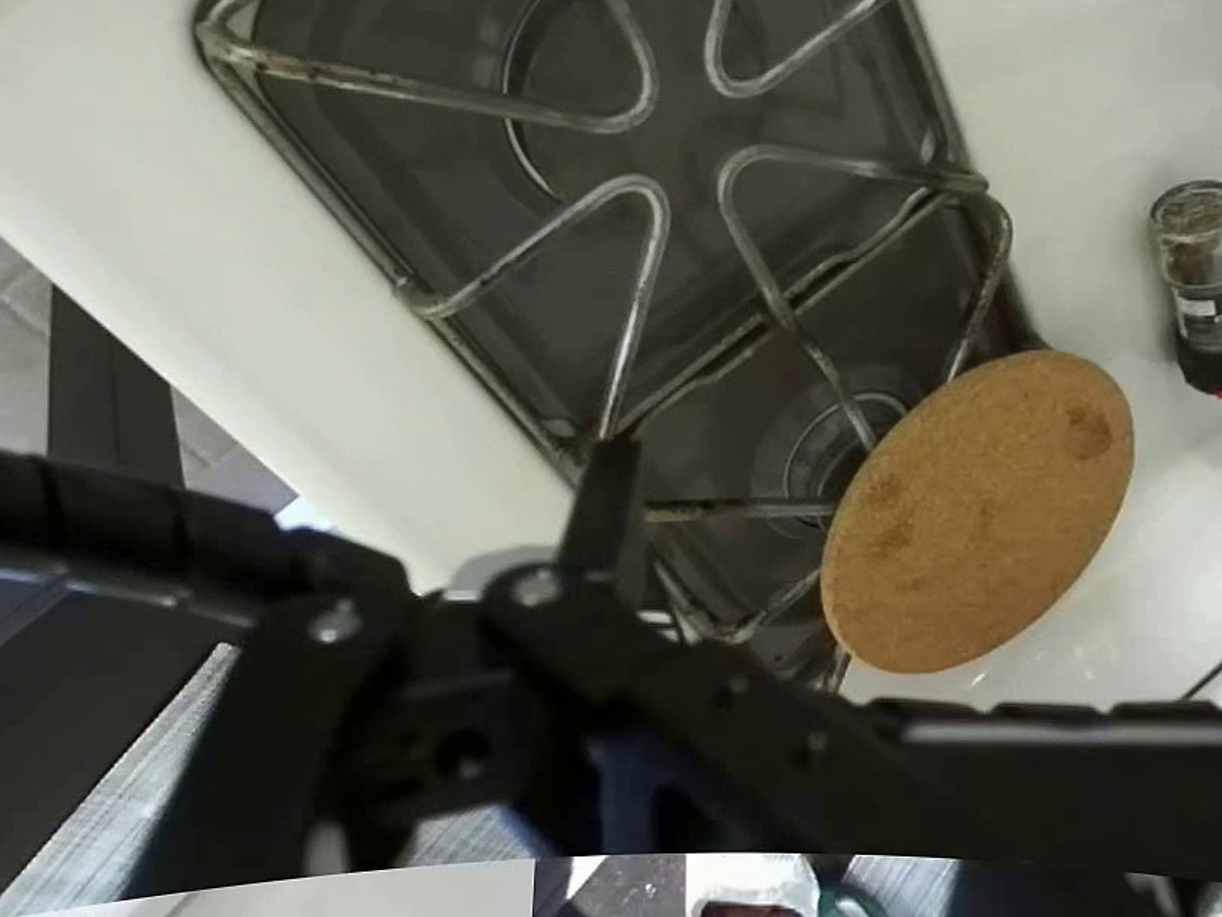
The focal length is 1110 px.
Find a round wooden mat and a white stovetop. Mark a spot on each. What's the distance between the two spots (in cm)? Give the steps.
Round wooden mat: at (976, 518), depth ≈ 52.3 cm
White stovetop: at (1121, 9), depth ≈ 48.3 cm
Gap in the image plane ≈ 23.3 cm
Depth gap = 52.3 - 48.3 = 4.0 cm
Distance = √(gap in the image plane² + depth gap²) = √(23.3² + 4.0²) = 23.6 cm
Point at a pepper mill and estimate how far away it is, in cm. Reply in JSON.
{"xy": [1207, 282], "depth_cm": 54.1}
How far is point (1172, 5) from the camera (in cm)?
49.4
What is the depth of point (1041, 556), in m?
0.563
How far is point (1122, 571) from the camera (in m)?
0.646
